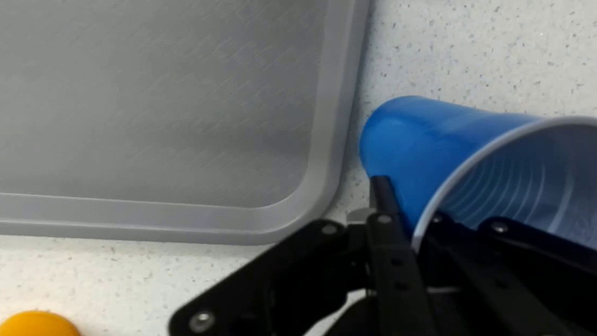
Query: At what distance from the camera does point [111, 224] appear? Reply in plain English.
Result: Close to 10.0 inches.
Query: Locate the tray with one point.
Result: [159, 106]
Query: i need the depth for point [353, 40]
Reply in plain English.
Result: The depth is 8.4 inches.
